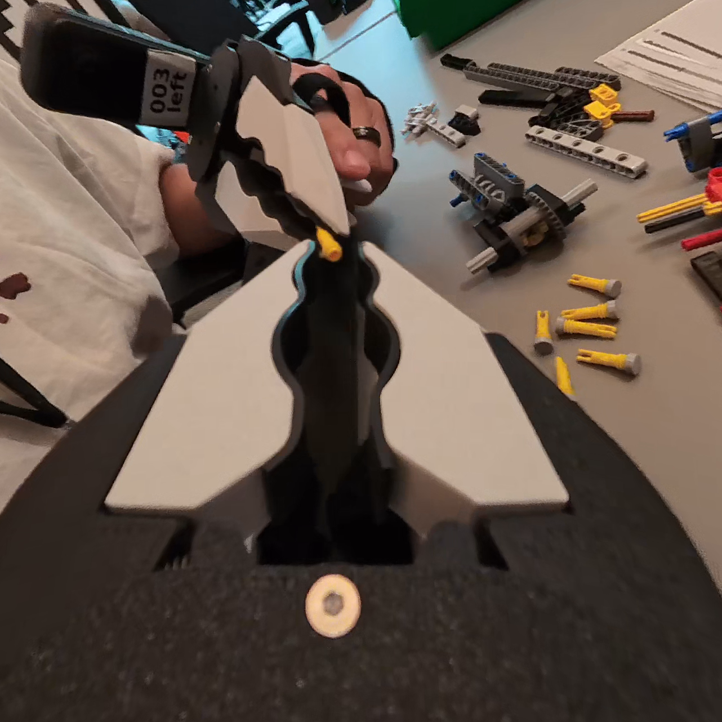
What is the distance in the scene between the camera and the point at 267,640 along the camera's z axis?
5.2 cm

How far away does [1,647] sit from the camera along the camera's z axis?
0.177ft

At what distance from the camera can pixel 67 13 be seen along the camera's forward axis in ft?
0.56

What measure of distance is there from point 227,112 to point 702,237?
0.22 metres

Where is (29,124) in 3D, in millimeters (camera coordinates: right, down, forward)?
(-241, -174, 294)

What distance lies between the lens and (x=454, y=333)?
0.10 m

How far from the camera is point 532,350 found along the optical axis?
0.683 ft

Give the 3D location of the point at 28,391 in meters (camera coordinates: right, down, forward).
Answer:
(-0.169, 0.012, 0.228)

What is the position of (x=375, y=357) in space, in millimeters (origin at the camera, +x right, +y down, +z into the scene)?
(3, -3, 111)

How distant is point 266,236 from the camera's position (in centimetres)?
18.3

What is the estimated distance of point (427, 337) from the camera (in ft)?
0.31

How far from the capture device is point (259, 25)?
4.669ft

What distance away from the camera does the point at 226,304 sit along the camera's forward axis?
0.10m
